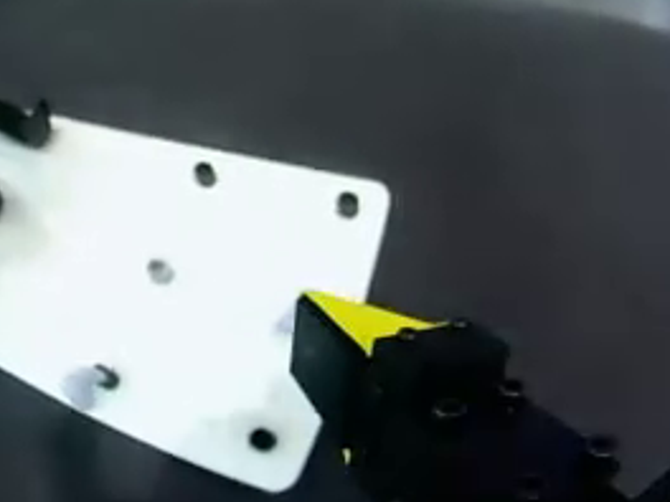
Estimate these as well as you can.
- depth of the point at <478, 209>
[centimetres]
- Depth: 28.3 cm.
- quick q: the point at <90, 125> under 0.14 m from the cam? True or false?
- False
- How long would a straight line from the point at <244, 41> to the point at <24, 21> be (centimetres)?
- About 20.1 cm.
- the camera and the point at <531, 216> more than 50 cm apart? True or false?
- False
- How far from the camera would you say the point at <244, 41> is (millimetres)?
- 340 mm or so.
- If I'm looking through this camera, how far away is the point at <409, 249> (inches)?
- Estimated at 10.8 in.
